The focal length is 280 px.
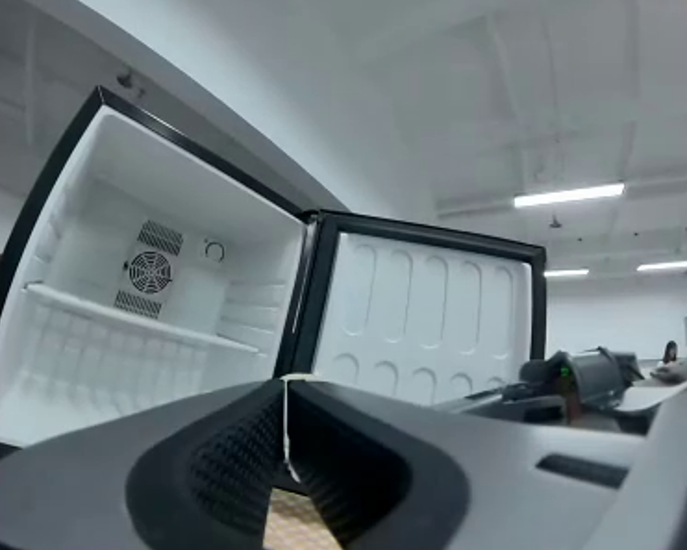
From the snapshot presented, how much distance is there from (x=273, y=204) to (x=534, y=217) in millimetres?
5075

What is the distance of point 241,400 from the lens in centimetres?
8.9

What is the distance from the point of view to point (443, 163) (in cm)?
352.7

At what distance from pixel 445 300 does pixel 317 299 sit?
0.204 m

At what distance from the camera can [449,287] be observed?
0.460 m

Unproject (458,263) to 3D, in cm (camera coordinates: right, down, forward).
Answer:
(19.2, -1.6, 47.1)

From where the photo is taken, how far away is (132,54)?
0.882m

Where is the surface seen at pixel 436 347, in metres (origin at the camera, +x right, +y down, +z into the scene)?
(0.144, 0.112, 0.438)

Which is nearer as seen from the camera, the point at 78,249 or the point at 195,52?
the point at 78,249

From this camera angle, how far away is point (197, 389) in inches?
20.42

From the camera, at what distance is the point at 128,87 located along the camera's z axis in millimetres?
1771

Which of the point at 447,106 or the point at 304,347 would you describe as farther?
the point at 447,106

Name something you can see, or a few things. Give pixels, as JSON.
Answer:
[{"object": "fridge", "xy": [145, 312]}]

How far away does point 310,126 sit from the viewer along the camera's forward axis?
191.0 centimetres

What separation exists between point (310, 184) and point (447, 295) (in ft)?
5.640

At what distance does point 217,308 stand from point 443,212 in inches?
175.80

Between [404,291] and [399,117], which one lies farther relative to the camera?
[399,117]

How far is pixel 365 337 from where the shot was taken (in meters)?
0.436
